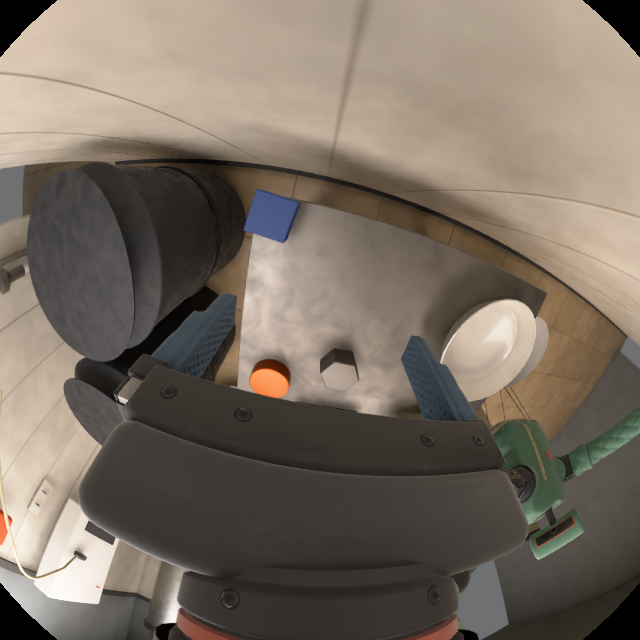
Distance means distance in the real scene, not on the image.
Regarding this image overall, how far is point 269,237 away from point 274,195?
6.7 cm

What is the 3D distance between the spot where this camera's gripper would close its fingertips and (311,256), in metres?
0.303

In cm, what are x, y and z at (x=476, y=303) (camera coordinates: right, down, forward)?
(33.8, -3.6, 46.5)

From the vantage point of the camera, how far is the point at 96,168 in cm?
35.8

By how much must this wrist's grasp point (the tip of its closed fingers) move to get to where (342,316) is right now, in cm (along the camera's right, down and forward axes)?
(4.1, -1.3, 33.2)

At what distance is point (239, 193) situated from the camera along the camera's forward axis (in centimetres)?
107.5

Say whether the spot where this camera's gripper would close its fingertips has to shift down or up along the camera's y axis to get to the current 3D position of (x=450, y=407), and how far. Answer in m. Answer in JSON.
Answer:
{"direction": "down", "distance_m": 0.033}

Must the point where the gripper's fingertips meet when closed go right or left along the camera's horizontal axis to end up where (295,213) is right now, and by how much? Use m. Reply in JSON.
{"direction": "left", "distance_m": 0.041}

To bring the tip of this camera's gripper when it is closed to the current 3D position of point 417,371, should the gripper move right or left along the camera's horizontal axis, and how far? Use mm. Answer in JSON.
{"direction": "right", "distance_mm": 53}

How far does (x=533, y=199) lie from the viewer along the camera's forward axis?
0.240m

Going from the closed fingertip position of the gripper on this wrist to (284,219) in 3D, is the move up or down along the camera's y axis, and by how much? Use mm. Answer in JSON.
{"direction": "up", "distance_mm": 160}

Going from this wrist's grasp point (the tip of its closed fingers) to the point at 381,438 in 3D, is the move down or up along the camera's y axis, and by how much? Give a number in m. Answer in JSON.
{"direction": "down", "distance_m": 0.025}

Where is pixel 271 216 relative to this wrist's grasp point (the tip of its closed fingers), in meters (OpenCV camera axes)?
(-0.077, -0.165, 0.205)

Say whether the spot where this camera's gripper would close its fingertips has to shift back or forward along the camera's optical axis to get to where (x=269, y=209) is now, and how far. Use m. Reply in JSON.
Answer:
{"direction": "forward", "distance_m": 0.200}

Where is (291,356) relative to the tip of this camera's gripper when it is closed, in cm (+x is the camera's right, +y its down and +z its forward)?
(-6.4, 7.3, 37.8)

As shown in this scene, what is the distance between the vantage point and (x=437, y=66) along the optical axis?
86 millimetres

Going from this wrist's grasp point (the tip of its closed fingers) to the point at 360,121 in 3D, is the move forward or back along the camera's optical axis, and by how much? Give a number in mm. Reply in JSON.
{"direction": "forward", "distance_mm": 87}

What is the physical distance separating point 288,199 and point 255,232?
0.074 metres

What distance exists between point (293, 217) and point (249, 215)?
70 millimetres

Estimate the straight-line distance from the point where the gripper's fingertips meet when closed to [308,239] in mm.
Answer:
303
